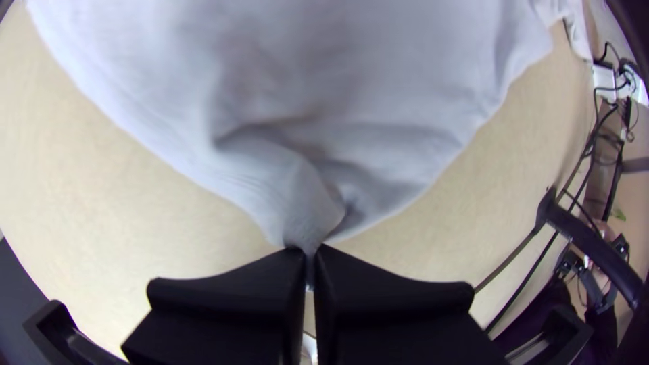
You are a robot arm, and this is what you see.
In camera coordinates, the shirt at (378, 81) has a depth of 9.6 cm.
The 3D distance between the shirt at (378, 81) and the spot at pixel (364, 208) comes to 6.5 cm.
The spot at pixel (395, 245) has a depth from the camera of 14.1 cm.
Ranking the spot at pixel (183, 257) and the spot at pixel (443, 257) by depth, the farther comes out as the spot at pixel (443, 257).
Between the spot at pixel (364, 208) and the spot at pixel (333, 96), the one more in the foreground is the spot at pixel (333, 96).
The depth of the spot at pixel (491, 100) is 10.5 cm.
